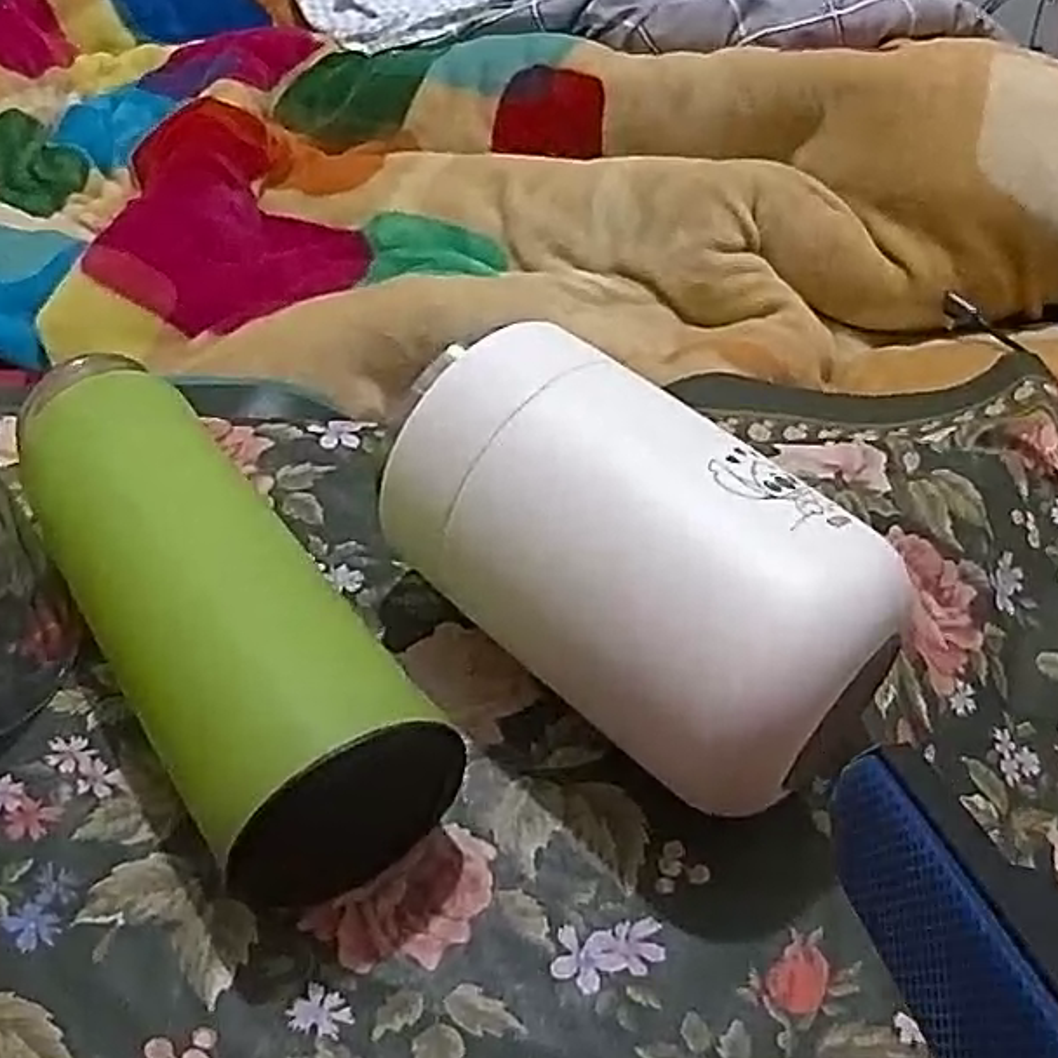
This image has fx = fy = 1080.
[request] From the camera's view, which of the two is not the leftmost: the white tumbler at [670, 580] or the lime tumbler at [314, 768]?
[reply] the white tumbler
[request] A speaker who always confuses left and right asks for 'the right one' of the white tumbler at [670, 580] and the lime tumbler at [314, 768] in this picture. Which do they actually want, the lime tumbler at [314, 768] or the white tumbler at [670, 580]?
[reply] the lime tumbler
